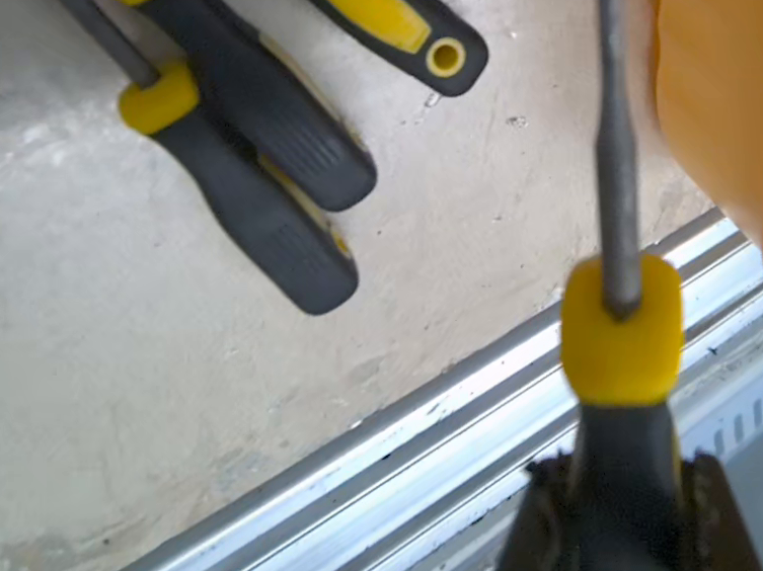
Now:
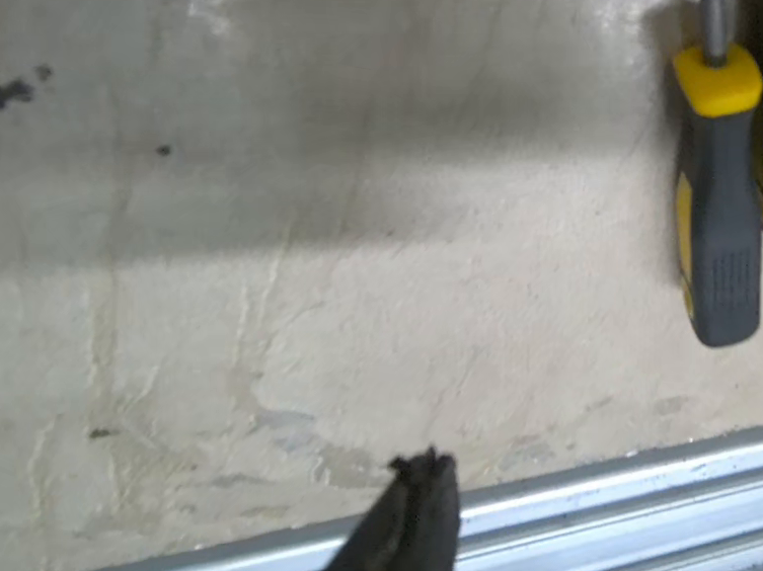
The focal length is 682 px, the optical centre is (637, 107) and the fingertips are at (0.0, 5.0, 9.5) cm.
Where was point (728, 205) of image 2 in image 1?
[238, 195]
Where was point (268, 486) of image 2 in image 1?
out of view
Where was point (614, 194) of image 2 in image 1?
[164, 222]
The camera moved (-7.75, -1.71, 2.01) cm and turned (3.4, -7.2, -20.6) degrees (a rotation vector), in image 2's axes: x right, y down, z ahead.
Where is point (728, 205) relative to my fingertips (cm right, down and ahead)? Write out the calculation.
Match in image 1: (238, 195)
Lens distortion: small
Corrected for the turn = (238, 195) rotated by (-3.4, 7.2, 20.6) degrees = (331, 106)
Disparity in x = 331 - 728 = -397 px
Pixels from centre = 331 - 637 = -306 px
Depth = (focal length × move right - pixels from centre × move ahead) / disparity = (682 × (-7.75) - (-306) × 2.01) / (-397) = (-5285.5 - (-615.06)) / (-397) = -4670.44 / (-397) = 11.8 cm
Right of the camera = (x - centre x) × depth / focal length = (728 - 637) × 11.8 / 682 = 1.6 cm
Down from the camera = (y - centre y) × depth / focal length = (205 - 107) × 11.8 / 682 = 1.7 cm
From the fingertips = (right, down, depth) - fingertips = (1.6, 1.7, 11.8) - (0.0, 5.0, 9.5) = (1.6, -3.3, 2.3) cm
If I closed now, would that point be between the fingertips? no
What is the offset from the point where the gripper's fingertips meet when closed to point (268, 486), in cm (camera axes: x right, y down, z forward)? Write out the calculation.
Match in image 1: out of view, so can't triangulate
Depth ≈ 13.9 cm
Right of the camera ≈ -7.5 cm
Down from the camera ≈ 7.3 cm
From the fingertips = (right, down, depth) - fingertips = (-7.5, 7.3, 13.9) - (0.0, 5.0, 9.5) = (-7.5, 2.3, 4.4) cm
If I closed now, would that point be between the fingertips? no
